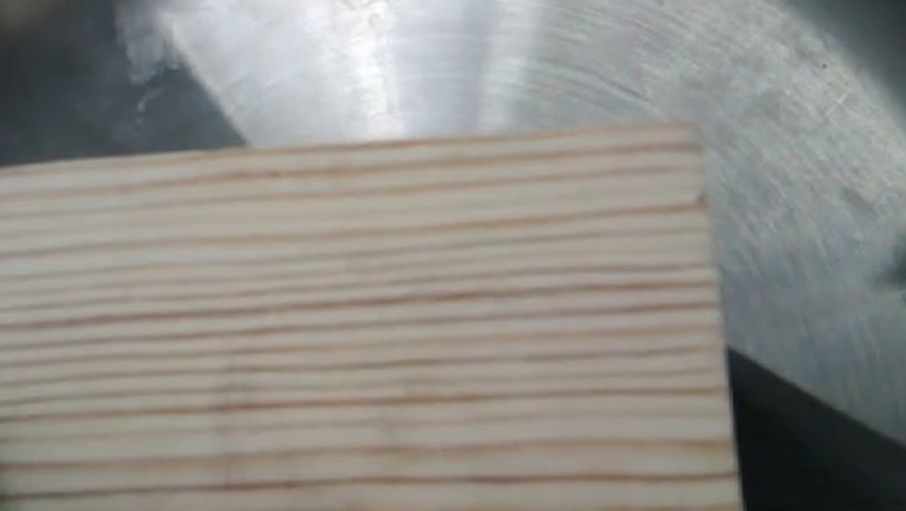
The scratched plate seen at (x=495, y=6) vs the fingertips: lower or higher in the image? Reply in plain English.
In the image, the scratched plate seen at (x=495, y=6) appears higher than the fingertips.
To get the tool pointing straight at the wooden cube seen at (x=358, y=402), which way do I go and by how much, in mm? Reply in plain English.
Centering the claw on the wooden cube seen at (x=358, y=402) means moving it 1 mm left and 26 mm up.
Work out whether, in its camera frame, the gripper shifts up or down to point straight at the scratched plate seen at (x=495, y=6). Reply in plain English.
In this camera frame, the fingers aim at the scratched plate seen at (x=495, y=6) once they move up.
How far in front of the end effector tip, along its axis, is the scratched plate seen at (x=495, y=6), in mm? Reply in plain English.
The remaining forward travel before the fingers are even with the scratched plate seen at (x=495, y=6) is 76 mm.
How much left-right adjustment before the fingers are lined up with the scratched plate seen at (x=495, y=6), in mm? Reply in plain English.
Compared with the fingertips, the scratched plate seen at (x=495, y=6) sits off to the side by 27 mm right.
